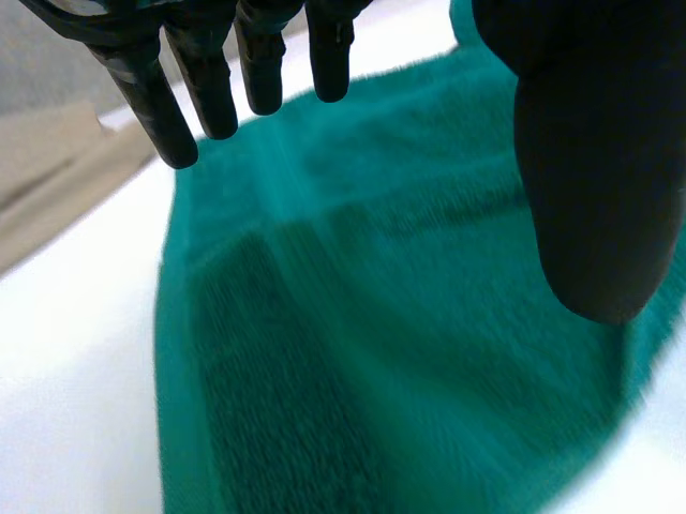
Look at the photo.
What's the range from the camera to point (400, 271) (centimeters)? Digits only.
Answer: 18.8
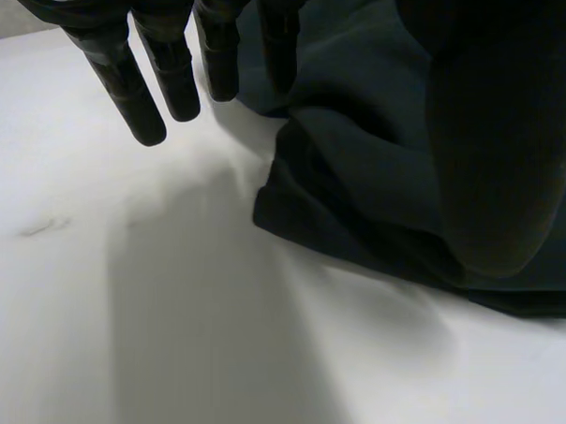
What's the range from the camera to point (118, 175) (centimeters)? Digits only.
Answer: 23.0
